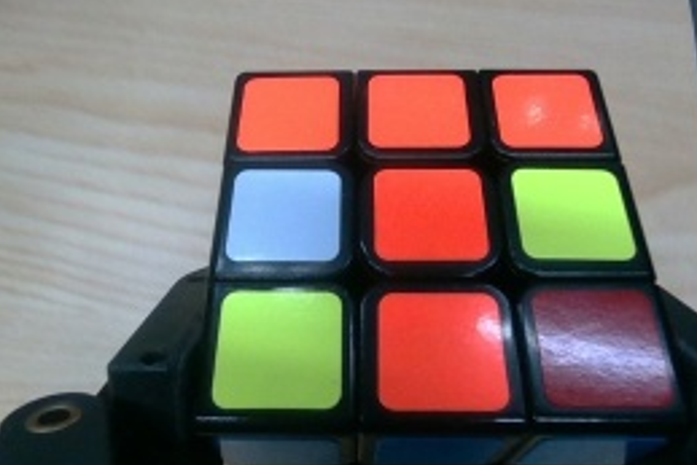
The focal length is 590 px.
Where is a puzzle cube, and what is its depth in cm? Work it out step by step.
Position in the image: (429, 245)
Edges: (211, 288), (655, 288)
Size in the image = 655 - 211 = 444 px
True size: about 5.9 cm
Distance from the camera = focal length * true size / size in the image = 590 * 5.9 / 444 = 7.8 cm
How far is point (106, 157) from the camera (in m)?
0.183
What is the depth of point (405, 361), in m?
0.072
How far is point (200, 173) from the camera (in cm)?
17.9
